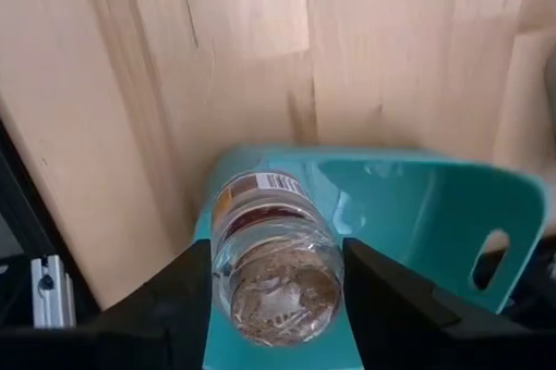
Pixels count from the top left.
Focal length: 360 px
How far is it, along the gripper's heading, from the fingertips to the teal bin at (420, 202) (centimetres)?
16.6cm
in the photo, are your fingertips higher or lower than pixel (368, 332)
higher
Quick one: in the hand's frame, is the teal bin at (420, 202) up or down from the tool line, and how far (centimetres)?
down: 4.8cm
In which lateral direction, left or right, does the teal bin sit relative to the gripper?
right
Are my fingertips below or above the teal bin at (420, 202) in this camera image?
below
